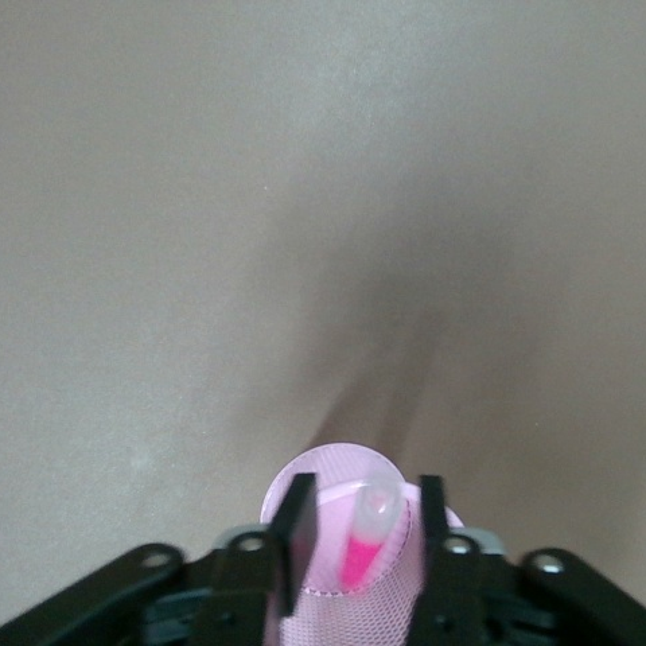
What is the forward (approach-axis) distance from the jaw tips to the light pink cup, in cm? 2.9
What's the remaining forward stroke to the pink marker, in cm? 3.0
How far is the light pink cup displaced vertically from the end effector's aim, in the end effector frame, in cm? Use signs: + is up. -5.0
